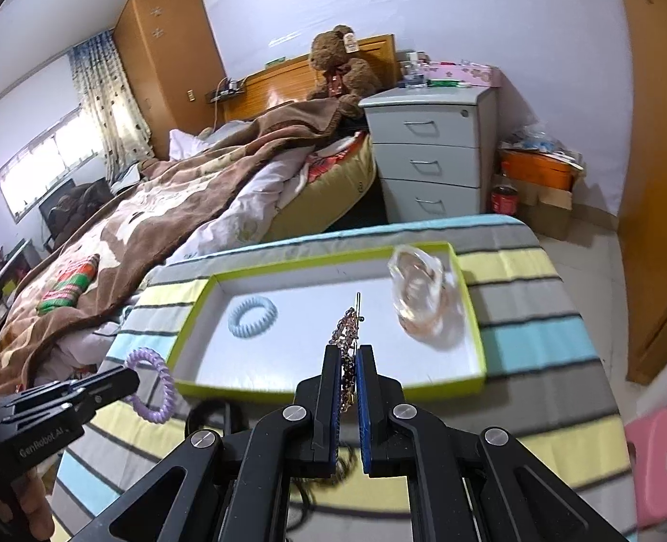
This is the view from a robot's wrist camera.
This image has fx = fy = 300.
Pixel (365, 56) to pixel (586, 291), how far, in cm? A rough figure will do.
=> 132cm
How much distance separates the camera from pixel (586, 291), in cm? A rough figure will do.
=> 73cm
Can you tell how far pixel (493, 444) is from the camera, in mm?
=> 58mm
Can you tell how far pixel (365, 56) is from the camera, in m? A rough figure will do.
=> 1.08m
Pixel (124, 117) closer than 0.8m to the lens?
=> No
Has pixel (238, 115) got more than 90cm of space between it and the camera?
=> Yes
